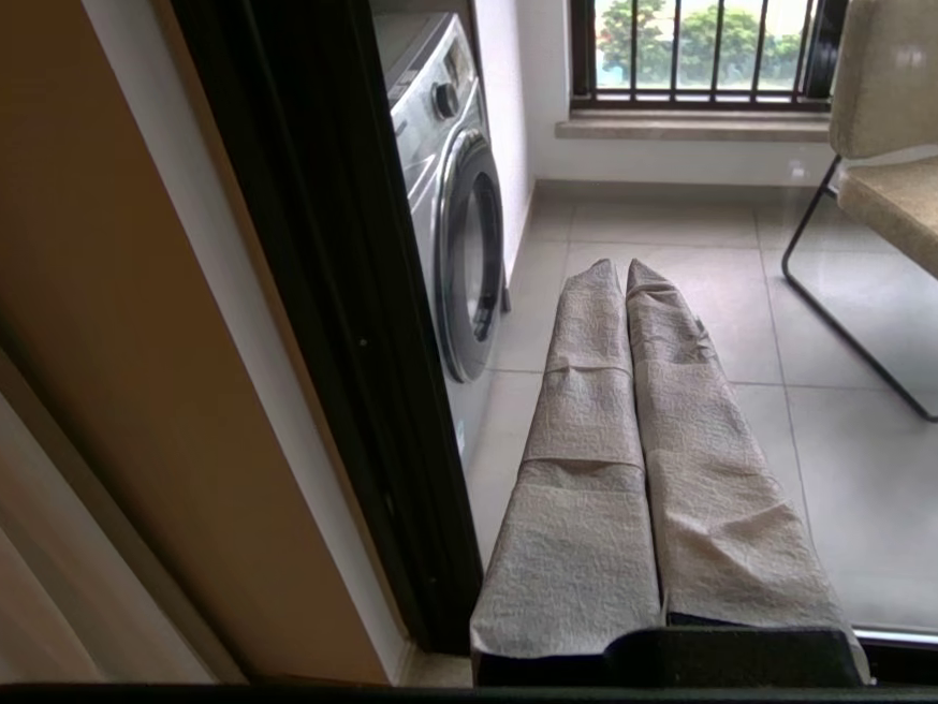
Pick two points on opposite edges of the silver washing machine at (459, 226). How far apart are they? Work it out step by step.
True span ≈ 78.0 cm
Edges: (419, 14), (490, 383)
Span in pixels = sqrt((490 - 419)^2 + (383 - 14)^2) = 376 px
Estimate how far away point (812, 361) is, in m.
1.73
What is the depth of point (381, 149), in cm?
63.1
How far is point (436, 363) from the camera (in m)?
0.84
